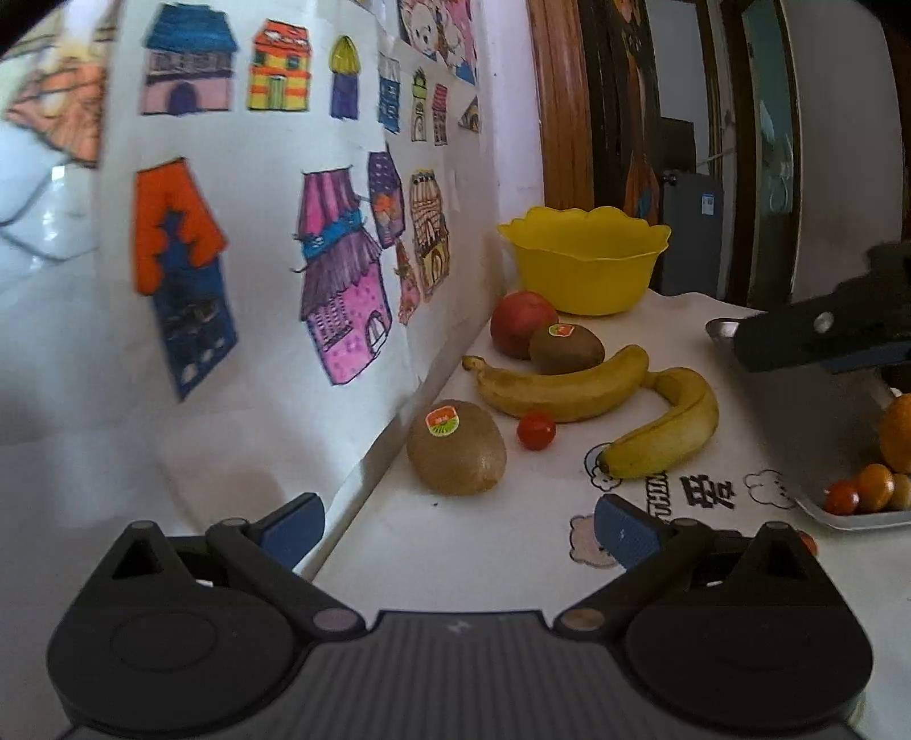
If the robot must push one through a tight opening, which is the riskier choice, the cherry tomato near [536, 431] or the stickered kiwi?
Answer:
the stickered kiwi
Lit by the same flash from equal distance, which of the cherry tomato near [536, 431] or the stickered kiwi would block less of the light?
Answer:
the cherry tomato
In a left-to-right scan of the image, is the metal tray near [820, 445] met after or before the midpoint?
Answer:
after
